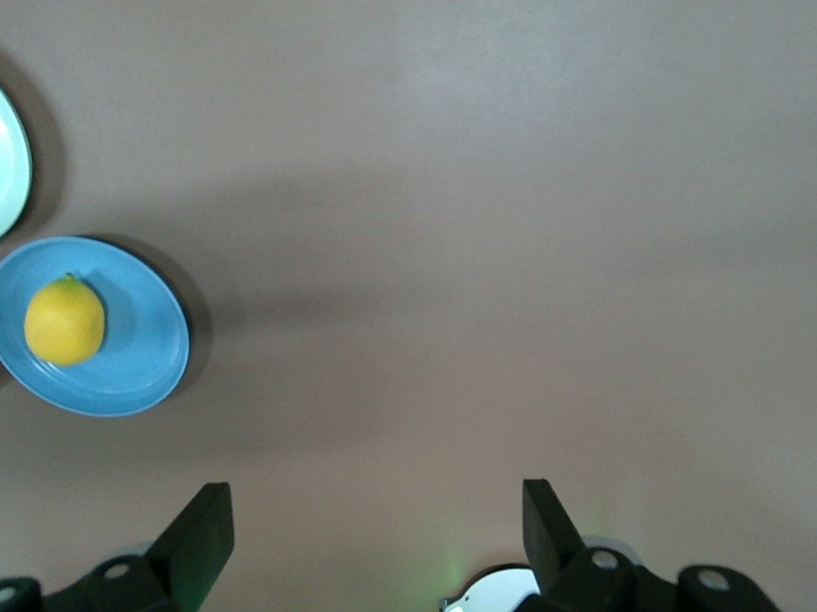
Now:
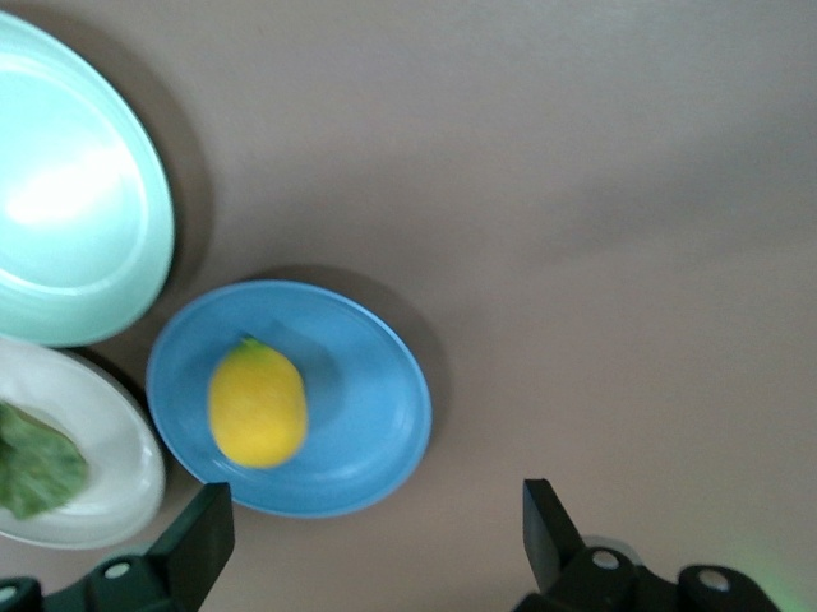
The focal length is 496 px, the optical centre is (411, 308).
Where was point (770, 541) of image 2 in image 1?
[421, 492]
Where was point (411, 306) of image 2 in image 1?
[191, 279]
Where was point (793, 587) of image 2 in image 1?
[436, 529]
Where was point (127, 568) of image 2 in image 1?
on the gripper
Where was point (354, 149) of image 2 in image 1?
[166, 171]
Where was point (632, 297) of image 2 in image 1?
[334, 303]
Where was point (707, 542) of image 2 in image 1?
[381, 488]
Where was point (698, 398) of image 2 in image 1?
[375, 380]
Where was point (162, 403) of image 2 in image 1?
out of view
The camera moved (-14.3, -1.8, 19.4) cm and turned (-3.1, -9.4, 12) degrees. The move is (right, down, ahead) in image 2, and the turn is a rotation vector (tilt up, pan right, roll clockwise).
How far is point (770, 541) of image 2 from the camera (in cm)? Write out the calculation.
In image 1: (421, 492)
Lens distortion: small
With the camera's turn undone = (421, 492) rotated by (3.1, 9.4, -12) degrees = (538, 451)
Shift in x = 538 − 770 = -232 px
Pixels from centre = 538 − 411 = 127 px
Depth = (focal length × move right − pixels from centre × move ahead) ÷ shift = (496 × (-14.3) − 127 × 19.4) ÷ (-232) = (-7092.8 − 2463.8) ÷ (-232) = -9556.6 ÷ (-232) = 41.2 cm
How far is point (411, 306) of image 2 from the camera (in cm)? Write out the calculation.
In image 1: (191, 279)
Lens distortion: small
With the camera's turn undone = (191, 279) rotated by (3.1, 9.4, -12) degrees = (278, 290)
Shift in x = 278 − 411 = -133 px
Pixels from centre = 278 − 411 = -133 px
Depth = (focal length × move right − pixels from centre × move ahead) ÷ shift = (496 × (-14.3) − (-133) × 19.4) ÷ (-133) = (-7092.8 − (-2580.2)) ÷ (-133) = -4512.6 ÷ (-133) = 33.9 cm
